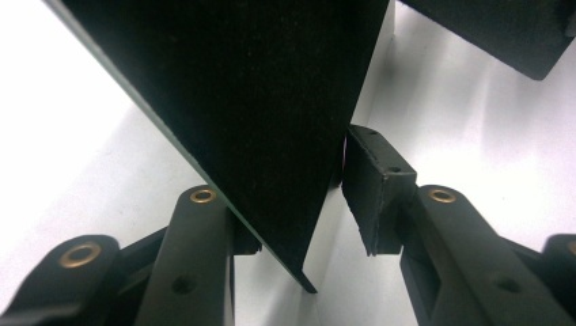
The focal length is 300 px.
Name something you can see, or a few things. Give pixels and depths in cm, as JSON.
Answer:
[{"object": "panel", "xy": [258, 102], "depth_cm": 6.1}]

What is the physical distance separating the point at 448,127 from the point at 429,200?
0.092 m

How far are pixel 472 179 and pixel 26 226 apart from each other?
0.615 ft

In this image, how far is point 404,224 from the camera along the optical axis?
0.254ft

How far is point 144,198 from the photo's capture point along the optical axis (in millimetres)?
123

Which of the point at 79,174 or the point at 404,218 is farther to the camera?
the point at 79,174

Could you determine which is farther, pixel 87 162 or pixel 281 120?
pixel 87 162

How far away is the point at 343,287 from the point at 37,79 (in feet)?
0.601

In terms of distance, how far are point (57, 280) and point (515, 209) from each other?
0.512 feet

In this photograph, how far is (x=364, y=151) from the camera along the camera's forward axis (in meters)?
0.088

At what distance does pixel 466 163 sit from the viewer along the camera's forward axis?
0.447 feet

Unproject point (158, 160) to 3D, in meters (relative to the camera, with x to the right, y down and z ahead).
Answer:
(-0.058, -0.001, 0.132)

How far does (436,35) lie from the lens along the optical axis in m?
0.185

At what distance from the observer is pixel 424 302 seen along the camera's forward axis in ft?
0.215

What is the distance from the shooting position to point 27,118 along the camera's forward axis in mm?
142

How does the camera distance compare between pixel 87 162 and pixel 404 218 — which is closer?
pixel 404 218

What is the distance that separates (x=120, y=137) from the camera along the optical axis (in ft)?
0.452

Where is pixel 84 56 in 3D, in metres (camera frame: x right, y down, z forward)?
(-0.115, -0.060, 0.165)
